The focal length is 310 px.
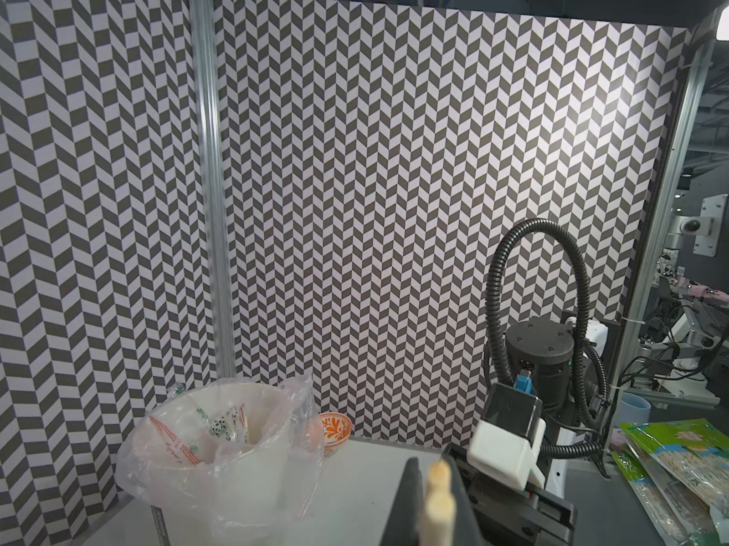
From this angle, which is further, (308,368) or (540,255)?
(308,368)

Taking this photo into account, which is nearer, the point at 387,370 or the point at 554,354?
the point at 554,354

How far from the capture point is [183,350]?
0.76 m

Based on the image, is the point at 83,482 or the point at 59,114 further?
the point at 83,482

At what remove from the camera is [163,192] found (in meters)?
0.68

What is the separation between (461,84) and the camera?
2.018 ft

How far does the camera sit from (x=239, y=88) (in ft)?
2.41

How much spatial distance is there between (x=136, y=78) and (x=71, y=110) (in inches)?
4.88

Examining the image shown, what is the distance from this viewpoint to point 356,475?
662 millimetres

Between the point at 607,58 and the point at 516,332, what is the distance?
0.61 meters

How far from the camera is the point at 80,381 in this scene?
56.8 cm

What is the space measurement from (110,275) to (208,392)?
0.26 m

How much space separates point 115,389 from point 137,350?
6.9 cm

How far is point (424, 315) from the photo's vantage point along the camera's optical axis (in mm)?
720

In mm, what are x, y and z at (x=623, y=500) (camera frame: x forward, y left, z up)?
(544, -553, -459)

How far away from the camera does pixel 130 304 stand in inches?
25.05

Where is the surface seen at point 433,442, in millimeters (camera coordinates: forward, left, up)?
(770, -185, -426)
